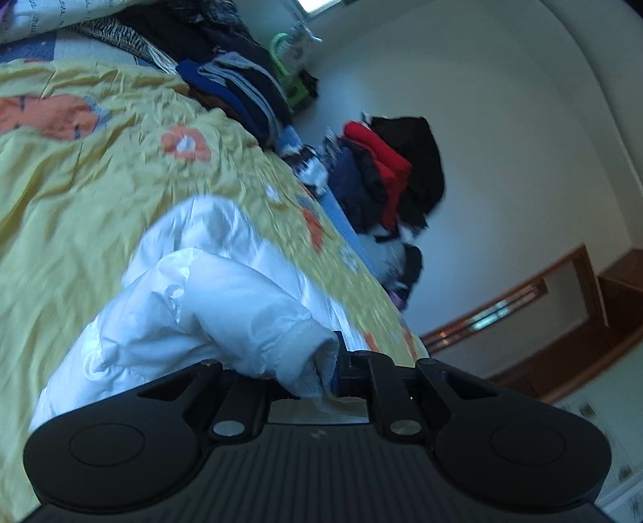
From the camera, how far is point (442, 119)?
2.11 m
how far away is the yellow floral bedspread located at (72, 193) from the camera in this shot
0.22 m
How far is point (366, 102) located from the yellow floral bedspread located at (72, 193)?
2.56 m
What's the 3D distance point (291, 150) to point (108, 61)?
0.63 m
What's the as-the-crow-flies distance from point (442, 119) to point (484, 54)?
0.88 m
